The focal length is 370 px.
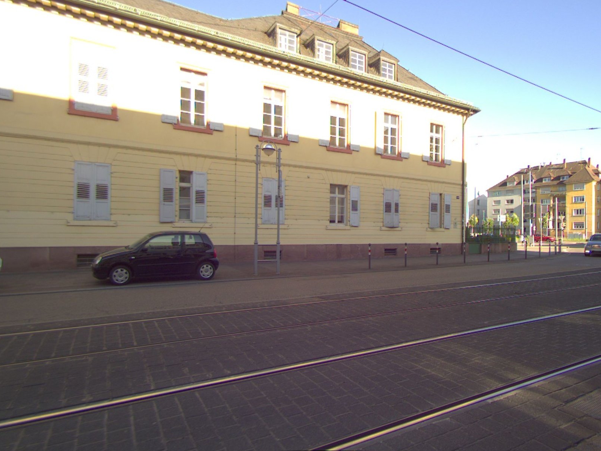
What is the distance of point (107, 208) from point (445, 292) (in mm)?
12156

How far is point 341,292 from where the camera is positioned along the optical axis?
8585 mm

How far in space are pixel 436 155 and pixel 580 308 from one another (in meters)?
17.0

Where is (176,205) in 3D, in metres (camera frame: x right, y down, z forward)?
(-4.99, -0.76, 15.42)

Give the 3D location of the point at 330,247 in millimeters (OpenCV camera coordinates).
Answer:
(1547, 1057, 18515)

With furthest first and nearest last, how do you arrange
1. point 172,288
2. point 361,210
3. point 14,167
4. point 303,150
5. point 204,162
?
point 361,210
point 303,150
point 204,162
point 14,167
point 172,288

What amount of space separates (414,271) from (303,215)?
625cm

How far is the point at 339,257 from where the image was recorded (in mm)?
18396

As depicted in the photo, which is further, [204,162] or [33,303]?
[204,162]

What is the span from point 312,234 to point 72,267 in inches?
383

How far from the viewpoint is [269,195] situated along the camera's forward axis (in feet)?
56.0

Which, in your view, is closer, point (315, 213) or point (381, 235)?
point (315, 213)

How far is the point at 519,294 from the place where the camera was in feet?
26.1

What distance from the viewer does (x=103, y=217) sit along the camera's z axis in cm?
1416

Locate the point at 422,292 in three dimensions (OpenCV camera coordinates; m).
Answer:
(2.84, 1.48, 8.37)

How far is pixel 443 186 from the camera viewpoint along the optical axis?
2225 cm

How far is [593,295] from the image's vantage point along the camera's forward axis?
25.1 feet

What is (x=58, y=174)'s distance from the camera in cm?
1356

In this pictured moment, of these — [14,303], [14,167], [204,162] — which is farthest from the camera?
[204,162]

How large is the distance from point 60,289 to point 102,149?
617cm

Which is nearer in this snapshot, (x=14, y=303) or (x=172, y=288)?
(x=14, y=303)

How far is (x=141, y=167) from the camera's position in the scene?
14.7 meters

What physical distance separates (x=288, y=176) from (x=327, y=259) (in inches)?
166
